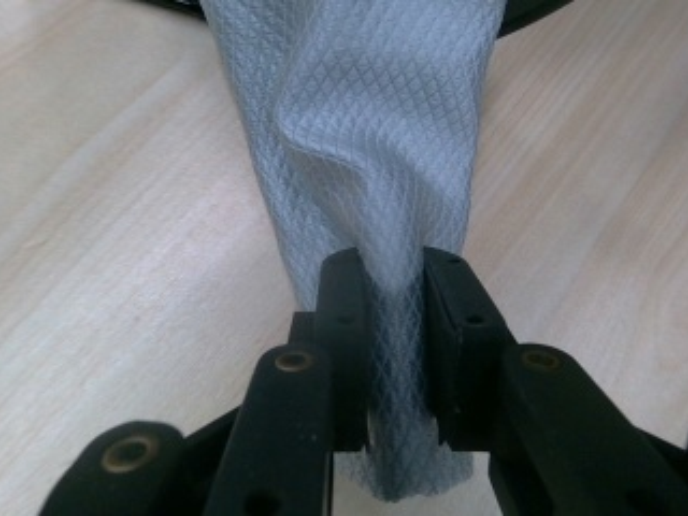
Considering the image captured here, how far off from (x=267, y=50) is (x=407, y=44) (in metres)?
0.03

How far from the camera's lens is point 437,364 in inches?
3.20

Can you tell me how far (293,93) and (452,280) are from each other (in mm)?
47

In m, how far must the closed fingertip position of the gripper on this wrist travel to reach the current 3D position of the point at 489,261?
0.04

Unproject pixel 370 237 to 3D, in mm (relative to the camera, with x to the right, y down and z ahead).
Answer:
(5, -4, 86)

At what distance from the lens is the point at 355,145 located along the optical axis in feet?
0.29

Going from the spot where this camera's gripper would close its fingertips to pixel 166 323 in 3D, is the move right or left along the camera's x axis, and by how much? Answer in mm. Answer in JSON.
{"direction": "left", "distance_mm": 54}

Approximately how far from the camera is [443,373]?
78 mm

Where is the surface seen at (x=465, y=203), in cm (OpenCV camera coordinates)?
(2.6, -1.2, 10.2)

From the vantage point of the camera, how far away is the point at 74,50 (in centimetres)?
12.3

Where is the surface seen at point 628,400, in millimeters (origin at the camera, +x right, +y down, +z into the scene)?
(81, 40, 131)

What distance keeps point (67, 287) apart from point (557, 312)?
0.13 m

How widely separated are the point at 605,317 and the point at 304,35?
11.2 cm

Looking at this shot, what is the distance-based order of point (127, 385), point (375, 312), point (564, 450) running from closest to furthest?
point (564, 450) < point (375, 312) < point (127, 385)

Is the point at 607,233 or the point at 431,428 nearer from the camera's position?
the point at 431,428

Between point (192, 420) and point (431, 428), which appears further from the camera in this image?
point (192, 420)

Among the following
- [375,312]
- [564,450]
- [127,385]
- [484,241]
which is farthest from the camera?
[484,241]

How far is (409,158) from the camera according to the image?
9.5cm

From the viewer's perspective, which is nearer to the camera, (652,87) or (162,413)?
(162,413)

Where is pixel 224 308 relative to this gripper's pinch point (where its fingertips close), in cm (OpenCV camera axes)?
(-4.0, 0.5, 0.5)

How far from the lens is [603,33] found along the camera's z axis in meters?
0.15

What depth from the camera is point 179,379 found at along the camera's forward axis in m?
0.11

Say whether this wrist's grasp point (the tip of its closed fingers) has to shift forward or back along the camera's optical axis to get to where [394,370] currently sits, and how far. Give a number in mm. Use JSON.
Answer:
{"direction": "back", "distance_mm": 28}

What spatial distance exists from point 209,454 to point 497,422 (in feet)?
0.14

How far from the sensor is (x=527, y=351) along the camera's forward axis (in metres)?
0.07

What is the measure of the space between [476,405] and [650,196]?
0.11m

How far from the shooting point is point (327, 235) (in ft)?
0.32
